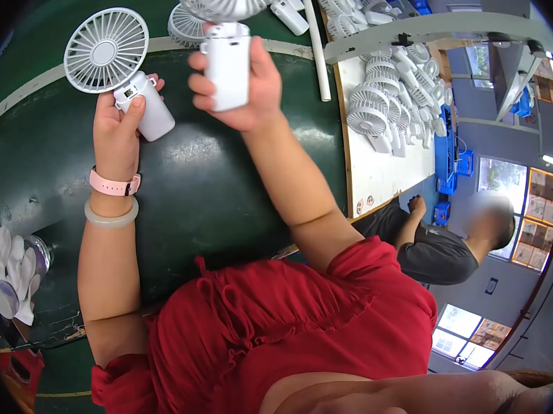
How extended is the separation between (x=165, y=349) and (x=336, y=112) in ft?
1.665

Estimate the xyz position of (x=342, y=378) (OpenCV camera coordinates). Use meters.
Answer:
(0.059, 0.155, 0.138)

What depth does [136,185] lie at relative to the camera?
21.9 cm

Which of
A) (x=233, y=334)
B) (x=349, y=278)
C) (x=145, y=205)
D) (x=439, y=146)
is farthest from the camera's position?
(x=439, y=146)

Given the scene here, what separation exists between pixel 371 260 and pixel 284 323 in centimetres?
12.6

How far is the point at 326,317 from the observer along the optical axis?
7.48 inches

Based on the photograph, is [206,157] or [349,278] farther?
[206,157]

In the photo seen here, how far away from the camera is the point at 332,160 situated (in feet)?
1.477

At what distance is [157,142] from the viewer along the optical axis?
0.862 ft

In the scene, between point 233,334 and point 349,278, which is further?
point 349,278

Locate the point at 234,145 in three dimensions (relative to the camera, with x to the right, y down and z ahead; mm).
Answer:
(-68, -99, 328)

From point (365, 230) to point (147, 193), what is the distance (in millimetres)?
775

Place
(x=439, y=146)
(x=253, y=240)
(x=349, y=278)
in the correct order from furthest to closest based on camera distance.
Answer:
(x=439, y=146) → (x=253, y=240) → (x=349, y=278)

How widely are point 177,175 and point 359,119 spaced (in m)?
0.354

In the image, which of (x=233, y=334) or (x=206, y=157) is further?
(x=206, y=157)

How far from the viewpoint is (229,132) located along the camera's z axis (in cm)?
31.3

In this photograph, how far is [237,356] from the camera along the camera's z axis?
0.524ft

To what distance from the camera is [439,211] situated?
9.347 feet

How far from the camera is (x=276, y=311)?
196 mm

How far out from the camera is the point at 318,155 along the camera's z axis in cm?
42.8

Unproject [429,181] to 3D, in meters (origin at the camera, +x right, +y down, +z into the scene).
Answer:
(2.304, -0.405, 2.600)

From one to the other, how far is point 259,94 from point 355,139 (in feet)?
0.998

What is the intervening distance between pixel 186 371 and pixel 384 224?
0.854 m
